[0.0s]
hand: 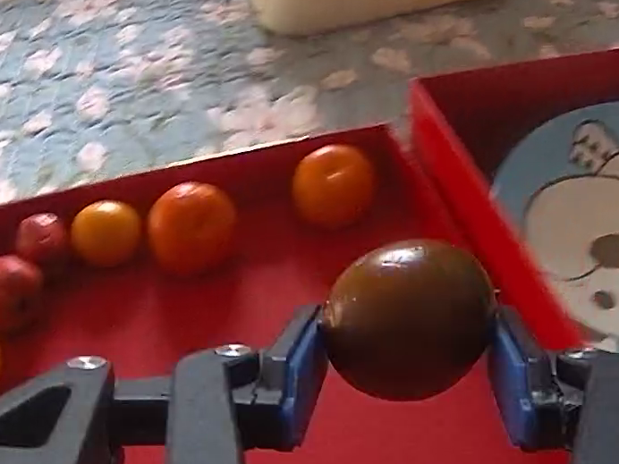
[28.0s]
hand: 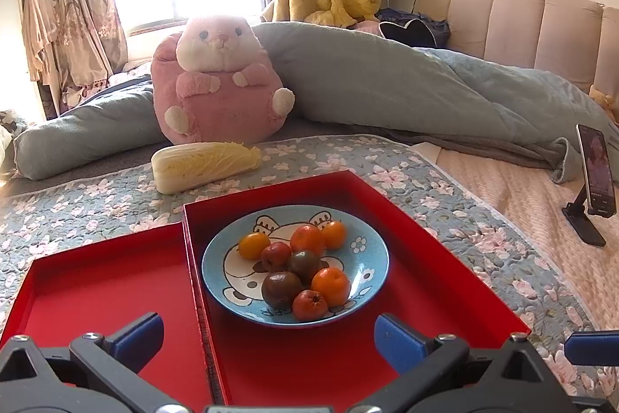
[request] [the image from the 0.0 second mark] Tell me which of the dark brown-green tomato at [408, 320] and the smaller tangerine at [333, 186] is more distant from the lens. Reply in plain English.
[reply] Looking at the dark brown-green tomato at [408, 320] and the smaller tangerine at [333, 186], the one further back is the smaller tangerine.
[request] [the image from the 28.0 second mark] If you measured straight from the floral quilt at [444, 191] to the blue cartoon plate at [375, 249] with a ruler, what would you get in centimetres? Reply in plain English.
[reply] The blue cartoon plate at [375, 249] lies at a distance from the floral quilt at [444, 191] of about 23.7cm.
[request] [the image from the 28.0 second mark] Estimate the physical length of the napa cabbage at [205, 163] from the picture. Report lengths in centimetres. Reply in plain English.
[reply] From one end to the other, the napa cabbage at [205, 163] is roughly 19.8cm.
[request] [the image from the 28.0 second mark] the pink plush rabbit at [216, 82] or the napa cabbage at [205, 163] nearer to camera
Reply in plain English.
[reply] Of the napa cabbage at [205, 163] and the pink plush rabbit at [216, 82], the one nearer the lens is the napa cabbage.
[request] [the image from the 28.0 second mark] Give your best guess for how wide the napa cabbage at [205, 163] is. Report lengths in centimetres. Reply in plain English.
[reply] From the image, the width of the napa cabbage at [205, 163] is estimated at 7.3cm.
